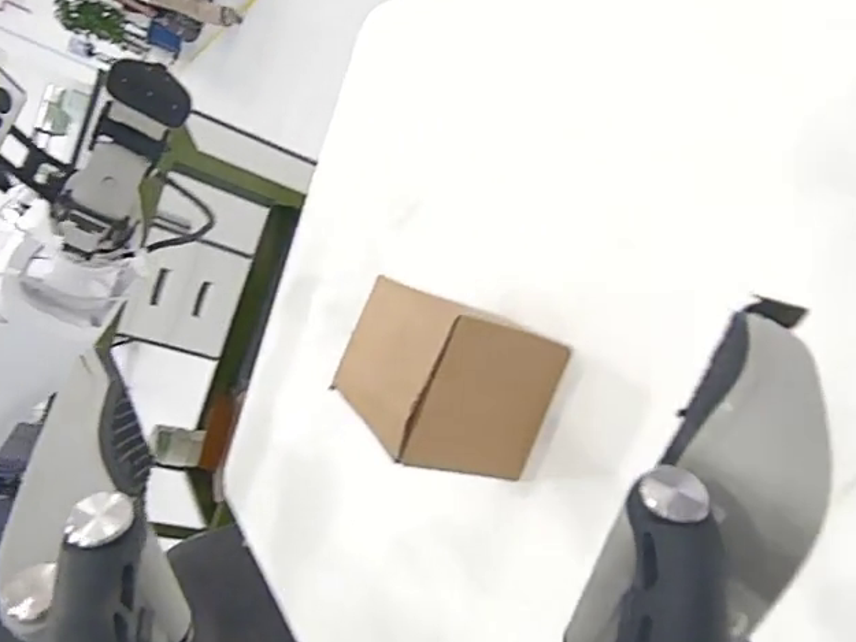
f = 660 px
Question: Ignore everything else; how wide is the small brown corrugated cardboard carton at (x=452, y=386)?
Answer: The breadth of the small brown corrugated cardboard carton at (x=452, y=386) is about 82 mm.

